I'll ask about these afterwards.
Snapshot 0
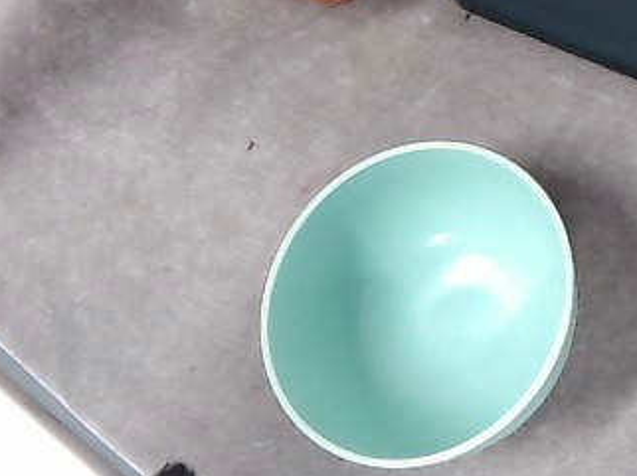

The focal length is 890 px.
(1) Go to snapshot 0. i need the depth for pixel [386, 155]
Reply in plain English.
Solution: The camera is separated from pixel [386, 155] by 339 mm.
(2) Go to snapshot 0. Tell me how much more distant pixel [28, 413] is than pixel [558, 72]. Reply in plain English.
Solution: The additional distance from the camera to pixel [28, 413], beyond pixel [558, 72], is 80 mm.
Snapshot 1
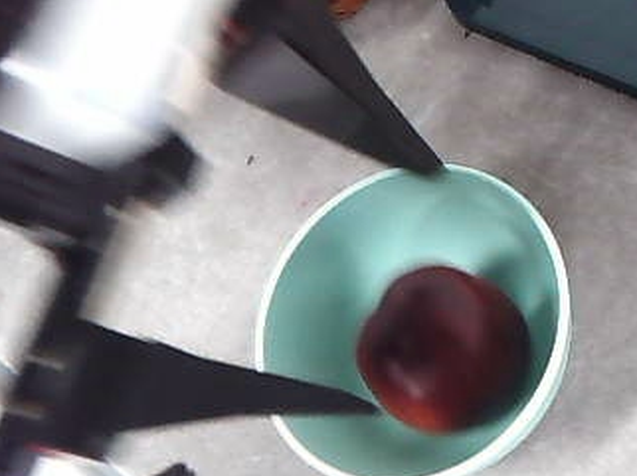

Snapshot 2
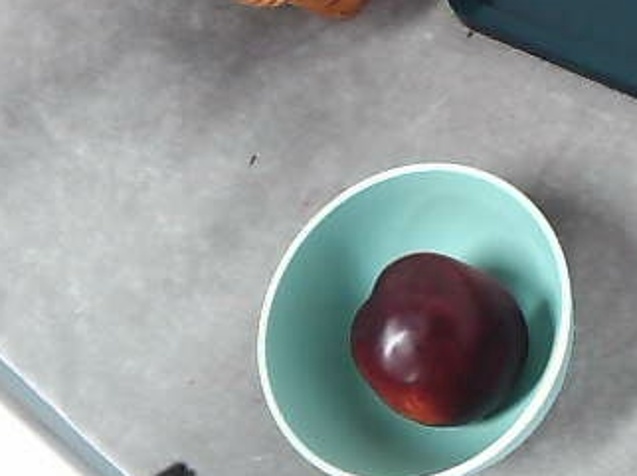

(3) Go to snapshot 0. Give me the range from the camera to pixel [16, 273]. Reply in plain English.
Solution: Measured from the camera, pixel [16, 273] is 497 mm away.
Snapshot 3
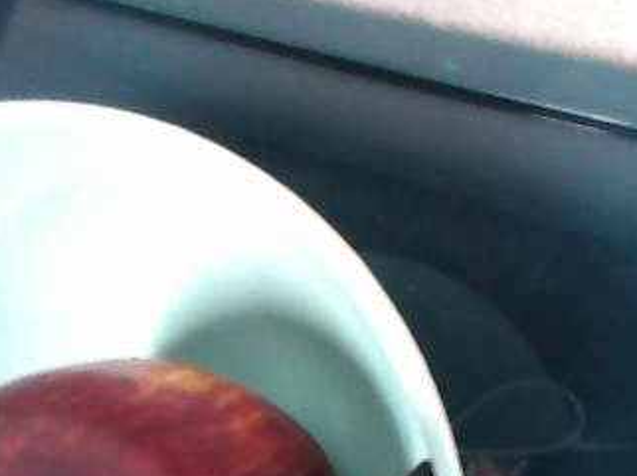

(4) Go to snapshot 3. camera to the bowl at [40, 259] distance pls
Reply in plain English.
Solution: The bowl at [40, 259] has a depth from the camera of 148 mm.
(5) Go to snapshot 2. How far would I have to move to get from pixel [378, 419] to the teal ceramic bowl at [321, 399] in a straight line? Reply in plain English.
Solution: distance from pixel [378, 419] to the teal ceramic bowl at [321, 399] is roughly 24 mm
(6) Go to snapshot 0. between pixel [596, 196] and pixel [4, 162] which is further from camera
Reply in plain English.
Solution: Of pixel [596, 196] and pixel [4, 162], the one sitting further away is pixel [4, 162].
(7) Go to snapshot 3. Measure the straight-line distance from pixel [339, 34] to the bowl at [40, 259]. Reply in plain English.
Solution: The distance from pixel [339, 34] to the bowl at [40, 259] is 68 mm.
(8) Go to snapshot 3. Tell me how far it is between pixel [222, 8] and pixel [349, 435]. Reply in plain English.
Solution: The actual distance between pixel [222, 8] and pixel [349, 435] is close to 91 mm.
